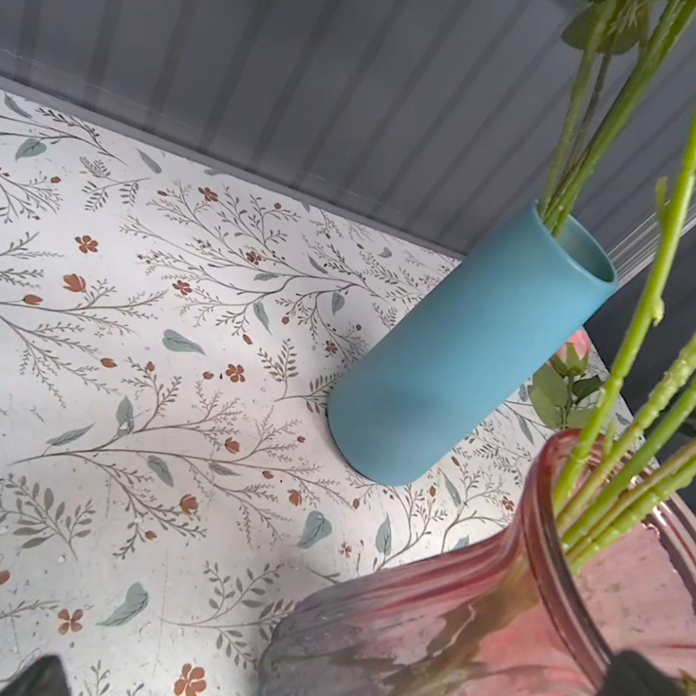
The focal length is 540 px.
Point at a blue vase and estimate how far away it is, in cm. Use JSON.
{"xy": [531, 283], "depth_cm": 30.9}
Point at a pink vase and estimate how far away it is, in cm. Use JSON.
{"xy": [424, 660], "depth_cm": 21.9}
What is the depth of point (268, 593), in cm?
33.6
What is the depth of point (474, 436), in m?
0.541
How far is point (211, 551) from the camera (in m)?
0.330
